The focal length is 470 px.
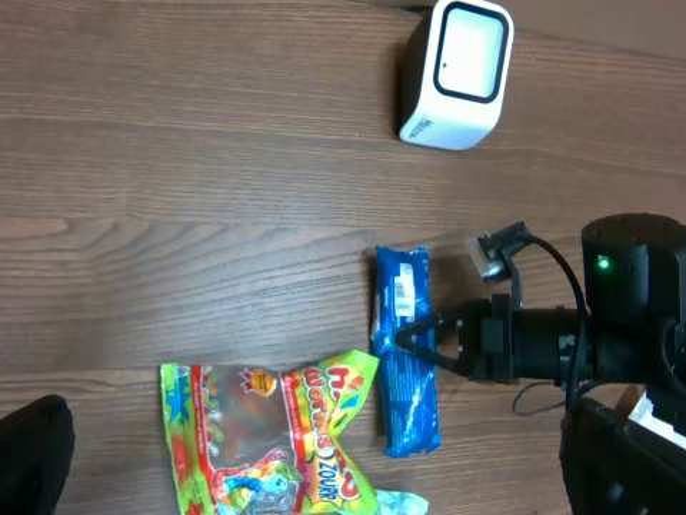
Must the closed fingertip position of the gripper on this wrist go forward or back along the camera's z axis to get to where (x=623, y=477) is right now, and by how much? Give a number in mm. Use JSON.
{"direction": "back", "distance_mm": 20}

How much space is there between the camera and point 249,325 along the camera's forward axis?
0.405m

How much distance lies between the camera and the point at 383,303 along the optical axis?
429 millimetres

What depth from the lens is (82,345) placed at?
356 mm

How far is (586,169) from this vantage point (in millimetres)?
580

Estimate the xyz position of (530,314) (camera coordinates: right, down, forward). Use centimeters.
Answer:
(14.6, 4.4, 37.3)

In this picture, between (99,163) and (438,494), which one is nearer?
(99,163)

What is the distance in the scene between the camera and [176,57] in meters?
0.426

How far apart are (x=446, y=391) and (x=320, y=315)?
0.482ft

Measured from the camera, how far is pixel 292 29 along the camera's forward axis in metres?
0.474

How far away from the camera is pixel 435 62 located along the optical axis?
0.438m

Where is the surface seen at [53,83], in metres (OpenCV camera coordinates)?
(-0.251, -0.151, 0.383)

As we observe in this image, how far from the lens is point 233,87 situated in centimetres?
44.0

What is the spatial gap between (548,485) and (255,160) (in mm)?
435

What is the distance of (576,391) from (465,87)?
28.3cm

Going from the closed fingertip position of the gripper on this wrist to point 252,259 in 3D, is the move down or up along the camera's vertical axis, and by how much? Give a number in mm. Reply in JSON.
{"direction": "up", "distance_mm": 32}

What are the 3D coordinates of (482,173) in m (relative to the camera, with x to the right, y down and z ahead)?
(0.152, -0.092, 0.523)

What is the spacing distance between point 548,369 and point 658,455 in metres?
0.306

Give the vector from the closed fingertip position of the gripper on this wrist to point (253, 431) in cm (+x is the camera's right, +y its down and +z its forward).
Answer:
(-6.1, 9.9, 25.5)

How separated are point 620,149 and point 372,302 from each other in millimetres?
400

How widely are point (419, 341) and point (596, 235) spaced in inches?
6.45

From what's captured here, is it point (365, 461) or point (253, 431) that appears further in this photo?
point (365, 461)

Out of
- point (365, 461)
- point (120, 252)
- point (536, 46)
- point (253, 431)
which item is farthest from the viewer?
point (536, 46)

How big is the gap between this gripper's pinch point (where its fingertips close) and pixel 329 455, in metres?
0.299

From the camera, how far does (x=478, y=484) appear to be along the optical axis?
454 millimetres

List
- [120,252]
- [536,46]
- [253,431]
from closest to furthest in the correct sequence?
[253,431] < [120,252] < [536,46]

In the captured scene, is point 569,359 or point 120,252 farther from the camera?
point 120,252
